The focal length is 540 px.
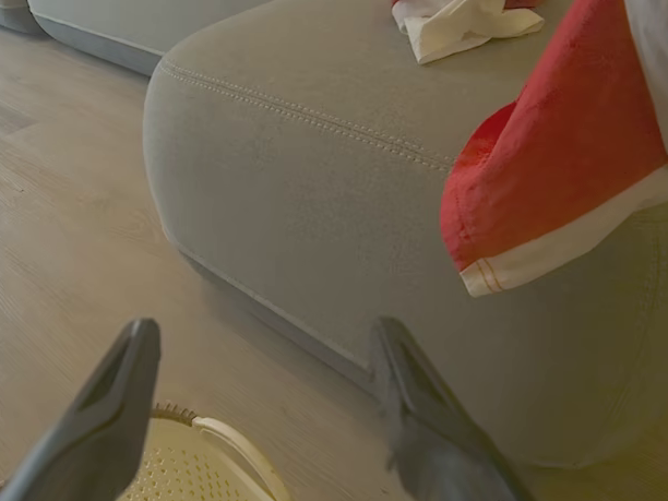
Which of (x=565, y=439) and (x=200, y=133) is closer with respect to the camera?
(x=565, y=439)

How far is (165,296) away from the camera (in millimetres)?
750

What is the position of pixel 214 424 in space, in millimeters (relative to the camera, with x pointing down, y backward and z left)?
(136, -407, 94)

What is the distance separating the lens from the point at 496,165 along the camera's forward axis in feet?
0.946

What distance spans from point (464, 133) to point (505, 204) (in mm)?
119

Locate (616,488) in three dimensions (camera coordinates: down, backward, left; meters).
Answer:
(0.243, -0.559, -0.287)

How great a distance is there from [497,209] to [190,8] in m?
0.968

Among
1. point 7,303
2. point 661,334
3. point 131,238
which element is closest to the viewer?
point 661,334

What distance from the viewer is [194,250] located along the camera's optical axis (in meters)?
0.633

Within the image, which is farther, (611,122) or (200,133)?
(200,133)

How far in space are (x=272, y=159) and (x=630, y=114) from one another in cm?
28.9

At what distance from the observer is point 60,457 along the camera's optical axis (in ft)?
0.218

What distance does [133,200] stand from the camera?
93.6 cm

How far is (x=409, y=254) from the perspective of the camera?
41.4 centimetres

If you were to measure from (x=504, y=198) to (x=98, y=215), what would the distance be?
0.792 m

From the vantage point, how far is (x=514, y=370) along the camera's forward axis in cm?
39.9

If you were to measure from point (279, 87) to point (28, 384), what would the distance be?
47.8 centimetres

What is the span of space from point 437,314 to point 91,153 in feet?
2.967

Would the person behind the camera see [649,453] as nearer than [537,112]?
No

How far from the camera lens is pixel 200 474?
1.524 feet

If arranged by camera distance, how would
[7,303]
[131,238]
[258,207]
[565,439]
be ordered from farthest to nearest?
[131,238] > [7,303] > [258,207] > [565,439]

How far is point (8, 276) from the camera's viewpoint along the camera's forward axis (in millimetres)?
774

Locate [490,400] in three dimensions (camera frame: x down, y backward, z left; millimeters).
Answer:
(117, -426, -121)
